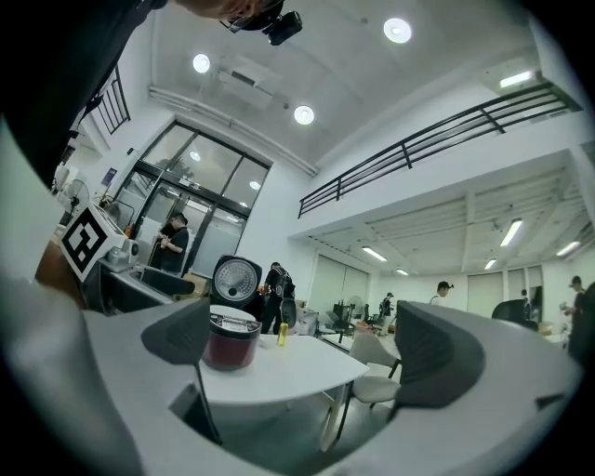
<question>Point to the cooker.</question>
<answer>(231, 342)</answer>
